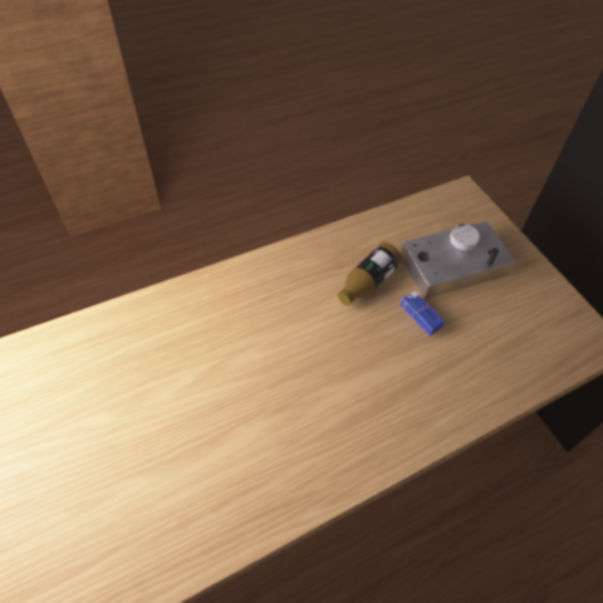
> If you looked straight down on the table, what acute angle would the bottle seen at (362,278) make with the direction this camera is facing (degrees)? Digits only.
39
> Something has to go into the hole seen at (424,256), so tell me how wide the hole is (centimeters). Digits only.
2.6
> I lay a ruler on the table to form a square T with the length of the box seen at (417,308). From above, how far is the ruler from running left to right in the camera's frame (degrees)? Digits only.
37
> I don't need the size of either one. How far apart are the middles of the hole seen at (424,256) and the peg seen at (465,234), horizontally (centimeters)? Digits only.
9.7
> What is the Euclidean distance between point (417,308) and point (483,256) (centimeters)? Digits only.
17.9
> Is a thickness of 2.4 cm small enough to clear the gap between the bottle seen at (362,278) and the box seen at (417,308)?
yep
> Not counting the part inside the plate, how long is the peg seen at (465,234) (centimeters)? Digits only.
1.6
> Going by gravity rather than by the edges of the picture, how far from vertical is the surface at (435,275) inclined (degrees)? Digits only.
89
